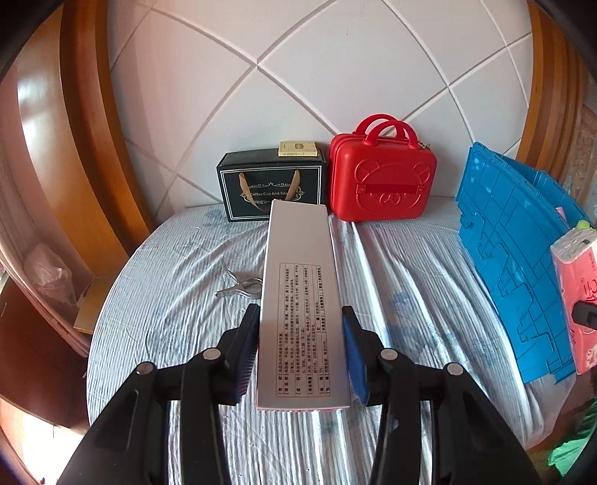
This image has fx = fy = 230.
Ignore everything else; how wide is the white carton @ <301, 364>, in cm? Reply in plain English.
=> The breadth of the white carton @ <301, 364> is about 3.6 centimetres.
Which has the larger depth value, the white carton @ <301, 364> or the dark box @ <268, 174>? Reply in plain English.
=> Of the white carton @ <301, 364> and the dark box @ <268, 174>, the camera is farther from the dark box.
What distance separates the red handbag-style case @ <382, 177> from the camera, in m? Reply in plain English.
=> The camera is separated from the red handbag-style case @ <382, 177> by 0.520 metres.
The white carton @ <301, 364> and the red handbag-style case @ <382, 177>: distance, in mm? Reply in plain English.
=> In the real scene, the white carton @ <301, 364> and the red handbag-style case @ <382, 177> are separated by 536 millimetres, point to point.
